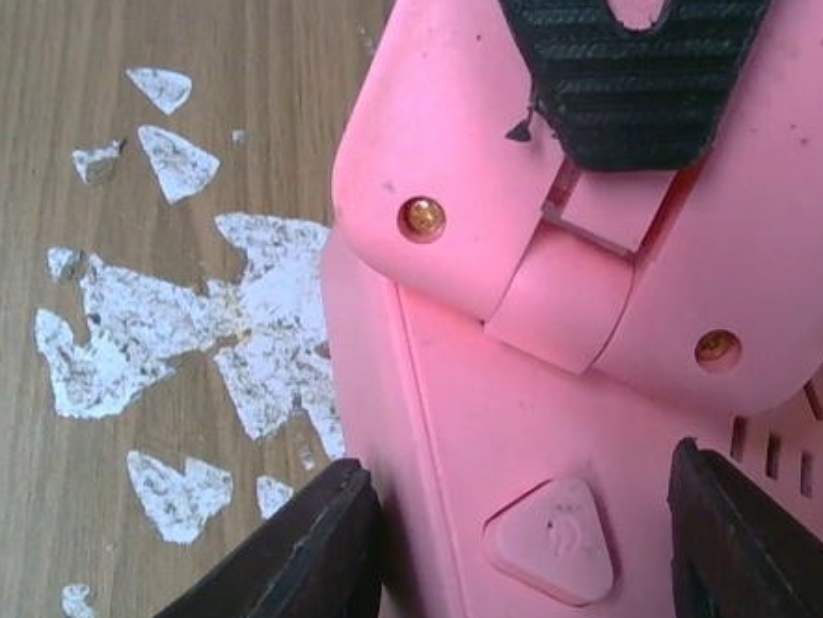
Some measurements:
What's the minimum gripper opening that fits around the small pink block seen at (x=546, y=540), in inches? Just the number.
0.6
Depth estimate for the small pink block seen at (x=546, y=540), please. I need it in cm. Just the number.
8.7
